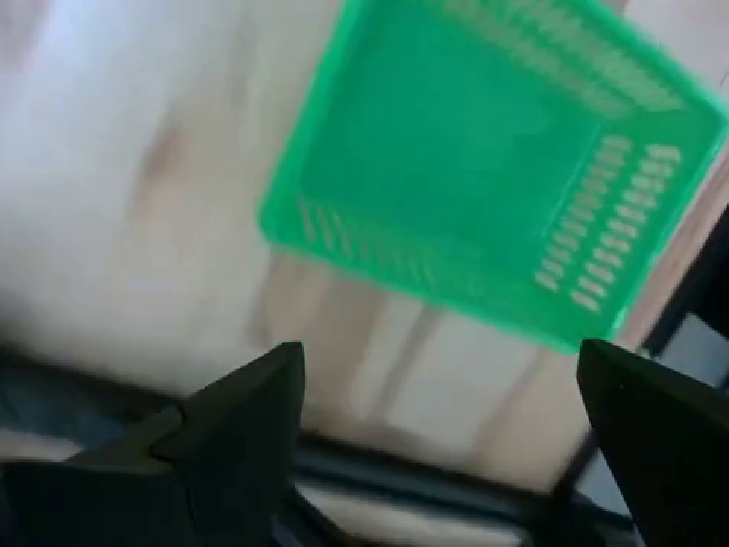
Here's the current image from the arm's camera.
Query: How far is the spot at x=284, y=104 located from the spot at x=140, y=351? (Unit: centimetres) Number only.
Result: 11.8
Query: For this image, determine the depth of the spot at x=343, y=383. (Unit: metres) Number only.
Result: 0.241
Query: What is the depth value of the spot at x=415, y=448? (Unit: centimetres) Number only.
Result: 26.6
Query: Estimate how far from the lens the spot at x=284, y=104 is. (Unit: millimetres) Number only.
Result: 194
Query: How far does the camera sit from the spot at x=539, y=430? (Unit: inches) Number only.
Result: 11.3
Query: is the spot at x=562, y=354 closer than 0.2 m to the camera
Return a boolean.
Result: False
